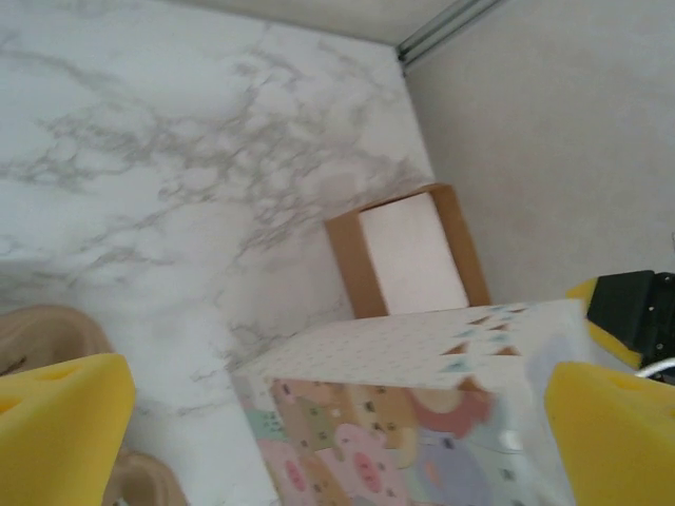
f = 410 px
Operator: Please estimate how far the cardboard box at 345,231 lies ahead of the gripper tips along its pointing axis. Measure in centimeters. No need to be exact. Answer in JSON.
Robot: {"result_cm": 35}
